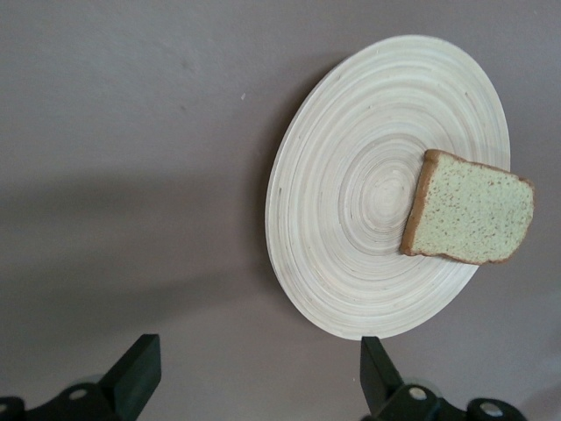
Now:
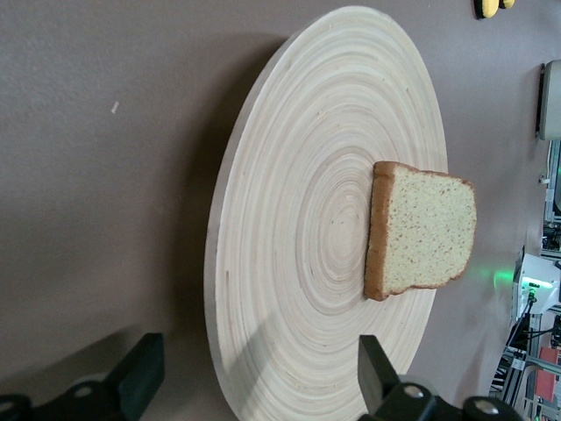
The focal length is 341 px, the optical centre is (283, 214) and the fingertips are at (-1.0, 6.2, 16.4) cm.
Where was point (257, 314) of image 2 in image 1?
[299, 224]
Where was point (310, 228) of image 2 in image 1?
[354, 185]
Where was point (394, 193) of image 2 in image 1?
[436, 175]
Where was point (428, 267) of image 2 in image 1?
[463, 244]
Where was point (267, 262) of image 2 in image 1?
[314, 196]
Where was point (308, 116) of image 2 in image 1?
[359, 108]
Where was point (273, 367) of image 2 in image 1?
[306, 261]
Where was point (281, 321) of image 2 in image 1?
[319, 238]
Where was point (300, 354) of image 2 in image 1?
[330, 266]
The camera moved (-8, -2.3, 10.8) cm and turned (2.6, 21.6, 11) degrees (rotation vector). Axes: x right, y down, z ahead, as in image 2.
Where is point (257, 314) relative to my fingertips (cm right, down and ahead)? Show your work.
Same point in image 1: (299, 224)
Lens distortion: small
Corrected for the turn = (299, 224) rotated by (-2.6, -21.6, -11) degrees = (170, 250)
Disparity in x = 170 - 257 = -87 px
Pixels from centre = 170 - 283 = -113 px
Depth = (focal length * move right - pixels from centre * move ahead) / disparity = (341 * (-8) - (-113) * 10.8) / (-87) = (-2728 - (-1220.4)) / (-87) = -1507.6 / (-87) = 17.3 cm
Right of the camera = (x - centre x) * depth / focal length = (257 - 283) * 17.3 / 341 = -1.3 cm
Down from the camera = (y - centre y) * depth / focal length = (314 - 214) * 17.3 / 341 = 5.1 cm
From the fingertips = (right, down, depth) - fingertips = (-1.3, 5.1, 17.3) - (-1.0, 6.2, 16.4) = (-0.3, -1.1, 0.9) cm
If I closed now, would that point be between the fingertips? maybe
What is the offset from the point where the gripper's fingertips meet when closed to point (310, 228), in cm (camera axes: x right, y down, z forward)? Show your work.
Same point in image 1: (354, 185)
Lens distortion: small
Corrected for the turn = (354, 185) rotated by (-2.6, -21.6, -11) degrees = (219, 200)
Disparity in x = 219 - 310 = -91 px
Pixels from centre = 219 - 283 = -64 px
Depth = (focal length * move right - pixels from centre * move ahead) / disparity = (341 * (-8) - (-64) * 10.8) / (-91) = (-2728 - (-691.2)) / (-91) = -2036.8 / (-91) = 22.4 cm
Right of the camera = (x - centre x) * depth / focal length = (310 - 283) * 22.4 / 341 = 1.8 cm
Down from the camera = (y - centre y) * depth / focal length = (228 - 214) * 22.4 / 341 = 0.9 cm
From the fingertips = (right, down, depth) - fingertips = (1.8, 0.9, 22.4) - (-1.0, 6.2, 16.4) = (2.8, -5.3, 6.0) cm
If I closed now, would that point be between the fingertips? no
